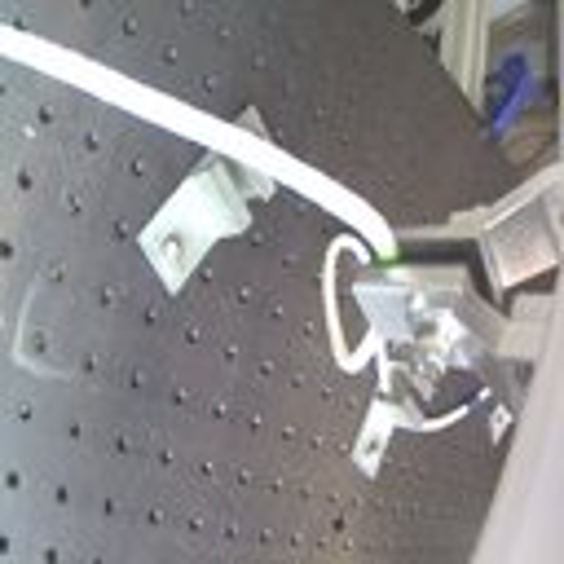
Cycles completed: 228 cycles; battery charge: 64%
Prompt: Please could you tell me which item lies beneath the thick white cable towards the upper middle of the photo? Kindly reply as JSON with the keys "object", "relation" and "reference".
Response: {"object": "bent metal bracket", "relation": "under", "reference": "thick white cable"}

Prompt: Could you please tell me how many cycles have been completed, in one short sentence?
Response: 228 cycles have been completed.

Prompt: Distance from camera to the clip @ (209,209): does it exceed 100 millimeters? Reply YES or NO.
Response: YES

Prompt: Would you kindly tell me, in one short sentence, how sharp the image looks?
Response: The image looks rather soft and blurry, with little fine detail.

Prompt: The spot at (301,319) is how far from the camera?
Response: 273 millimeters

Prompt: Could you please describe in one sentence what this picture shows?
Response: The picture shows a dark surface covered in a grid of small holes, with bent metal brackets, a thick white cable or tube, and some metal hardware with thin wires at the right.

